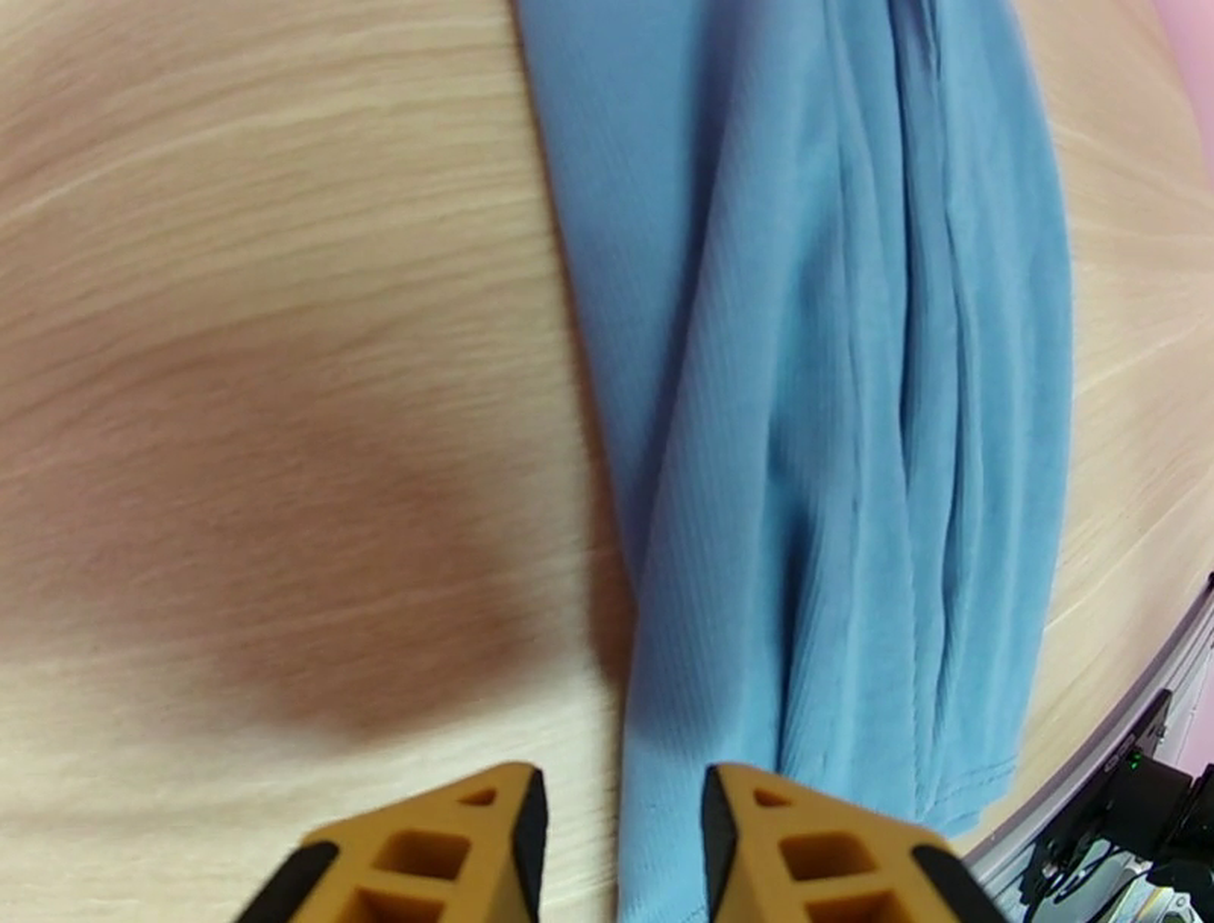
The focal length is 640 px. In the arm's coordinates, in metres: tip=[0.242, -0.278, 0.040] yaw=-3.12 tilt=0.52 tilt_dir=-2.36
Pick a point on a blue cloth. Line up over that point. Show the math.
Blue cloth: pixel (806, 193)
Where the gripper would land: (561, 699)
Offset right in the picture ≈ 0.049 m
Offset up in the picture ≈ 0.102 m
Picture right, in the arm's axes = (cos(yaw), sin(yaw)) = (cos(-3.12), sin(-3.12)) = (-1.000, -0.022)
Picture up, in the arm's axes = (-sin(yaw), cos(yaw)) = (0.022, -1.000)
Move = offset right × picture right + offset up × picture up = 0.049 × (-1.000, -0.022) + 0.102 × (0.022, -1.000) = (-0.047, -0.103) m
New position = tip + move = (0.242, -0.278) + (-0.047, -0.103) = (0.195, -0.381) m
Length of the move = √((-0.047)² + (-0.103)²) = 0.113 m
Lined up before moving (within 0.02 m)? 0.113 ≥ 0.02, so no
